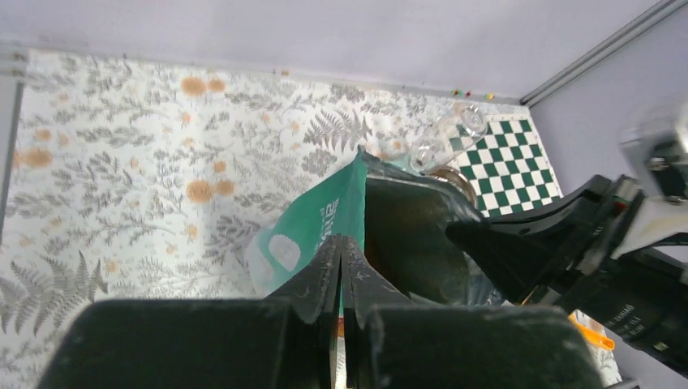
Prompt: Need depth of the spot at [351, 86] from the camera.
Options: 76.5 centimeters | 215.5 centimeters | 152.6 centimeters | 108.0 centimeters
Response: 76.5 centimeters

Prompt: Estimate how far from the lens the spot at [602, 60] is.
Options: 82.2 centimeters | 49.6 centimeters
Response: 82.2 centimeters

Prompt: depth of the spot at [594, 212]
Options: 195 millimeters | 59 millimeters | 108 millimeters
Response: 195 millimeters

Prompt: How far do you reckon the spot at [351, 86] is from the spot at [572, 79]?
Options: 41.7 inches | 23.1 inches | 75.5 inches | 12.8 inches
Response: 23.1 inches

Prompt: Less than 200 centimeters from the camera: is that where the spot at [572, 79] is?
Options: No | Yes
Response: Yes

